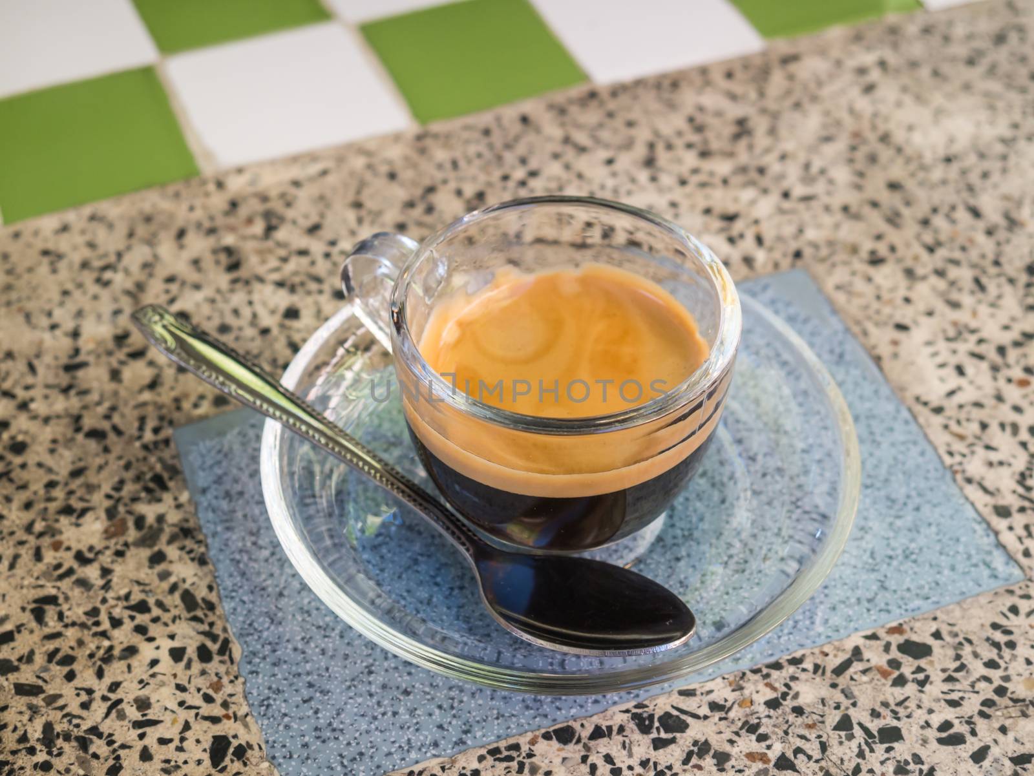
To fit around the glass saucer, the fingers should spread 109 millimeters.
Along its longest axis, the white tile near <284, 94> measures 55 millimeters.
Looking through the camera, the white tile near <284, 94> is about 423 millimeters away.
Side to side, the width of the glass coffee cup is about 63 millimeters.
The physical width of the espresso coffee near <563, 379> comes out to 54 millimeters.
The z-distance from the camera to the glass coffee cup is 275 millimeters.
